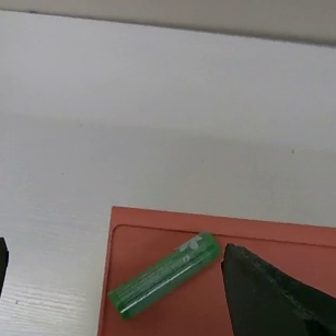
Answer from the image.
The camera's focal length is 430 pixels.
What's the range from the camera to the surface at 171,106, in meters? 0.520m
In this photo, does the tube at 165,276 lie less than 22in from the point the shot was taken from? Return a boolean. true
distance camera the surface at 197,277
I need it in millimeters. 248mm
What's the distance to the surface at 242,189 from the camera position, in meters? 0.498m
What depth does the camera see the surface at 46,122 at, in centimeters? 49.8cm
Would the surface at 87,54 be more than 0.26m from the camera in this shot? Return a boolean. true
